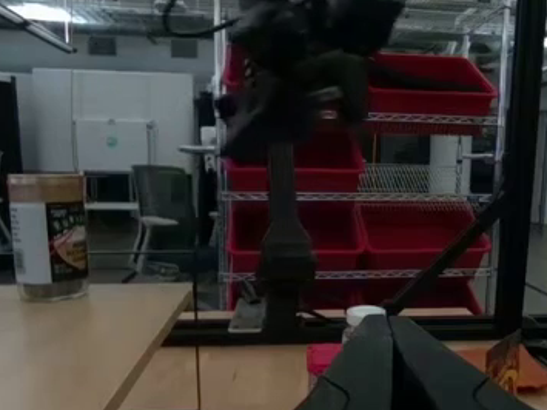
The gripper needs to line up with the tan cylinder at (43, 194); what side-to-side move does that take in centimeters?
left: 26.6 cm
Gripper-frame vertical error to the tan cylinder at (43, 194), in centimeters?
down: 4.1 cm
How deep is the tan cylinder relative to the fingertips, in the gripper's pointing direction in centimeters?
31.1 cm
